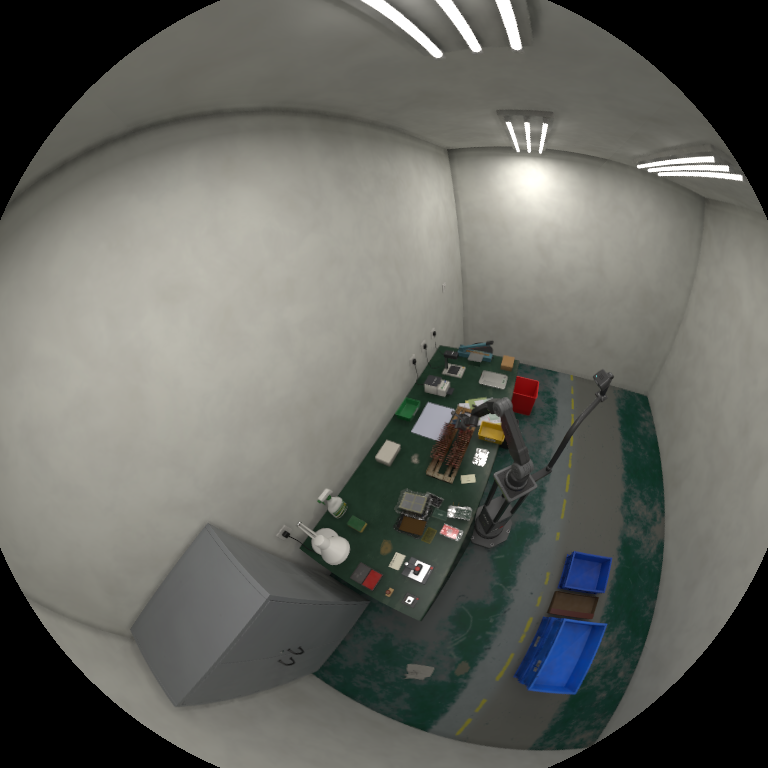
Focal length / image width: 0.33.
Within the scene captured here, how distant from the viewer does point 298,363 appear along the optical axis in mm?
1034

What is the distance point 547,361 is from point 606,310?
3.548ft

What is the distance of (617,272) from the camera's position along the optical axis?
1643 mm

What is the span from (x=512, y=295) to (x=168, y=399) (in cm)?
316.2

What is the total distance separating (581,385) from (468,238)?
2.321 metres

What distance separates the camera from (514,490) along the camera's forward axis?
108.9 cm

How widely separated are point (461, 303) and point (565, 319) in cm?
133.5

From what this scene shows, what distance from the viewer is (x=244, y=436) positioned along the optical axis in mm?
859

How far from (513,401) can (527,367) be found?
893 mm

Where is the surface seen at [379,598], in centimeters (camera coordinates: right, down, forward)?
(-2.2, 107.0, 93.5)

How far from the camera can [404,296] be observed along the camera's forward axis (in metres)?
1.690

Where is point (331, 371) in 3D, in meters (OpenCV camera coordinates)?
(-0.261, -0.062, 1.230)

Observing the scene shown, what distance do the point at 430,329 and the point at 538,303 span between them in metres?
1.468

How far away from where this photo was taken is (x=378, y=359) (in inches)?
62.35

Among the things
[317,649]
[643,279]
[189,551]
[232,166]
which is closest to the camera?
[232,166]

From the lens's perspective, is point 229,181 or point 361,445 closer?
point 229,181

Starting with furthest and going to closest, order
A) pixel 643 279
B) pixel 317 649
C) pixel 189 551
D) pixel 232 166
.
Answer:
pixel 643 279 > pixel 317 649 > pixel 189 551 > pixel 232 166

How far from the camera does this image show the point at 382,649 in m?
1.105

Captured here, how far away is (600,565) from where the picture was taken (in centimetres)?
111.6

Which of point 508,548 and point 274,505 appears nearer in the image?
point 274,505

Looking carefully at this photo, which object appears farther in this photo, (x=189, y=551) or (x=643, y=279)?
(x=643, y=279)

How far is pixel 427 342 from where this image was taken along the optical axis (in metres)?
2.234

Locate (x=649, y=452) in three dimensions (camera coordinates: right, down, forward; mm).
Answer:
(2976, 768, 1605)
